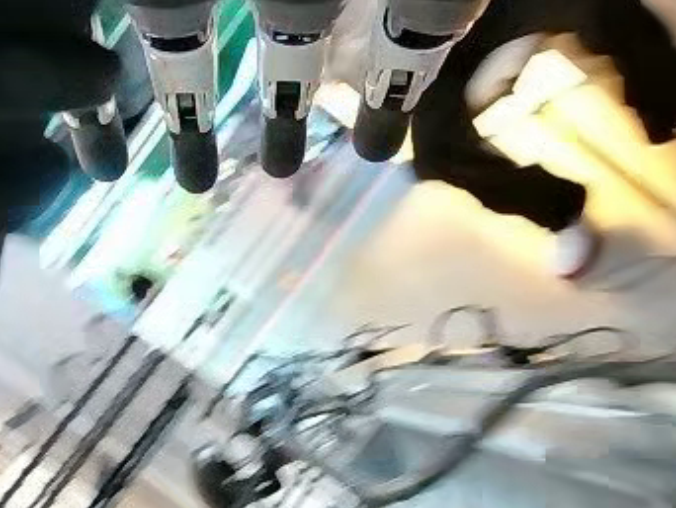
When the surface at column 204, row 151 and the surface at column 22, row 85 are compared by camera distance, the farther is the surface at column 204, row 151.
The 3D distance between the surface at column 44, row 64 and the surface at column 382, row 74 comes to one hundred millimetres.
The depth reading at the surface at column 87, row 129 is one hundred seventy-six millimetres.
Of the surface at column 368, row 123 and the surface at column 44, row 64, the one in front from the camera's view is the surface at column 44, row 64.
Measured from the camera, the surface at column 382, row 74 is one hundred fifty millimetres away.
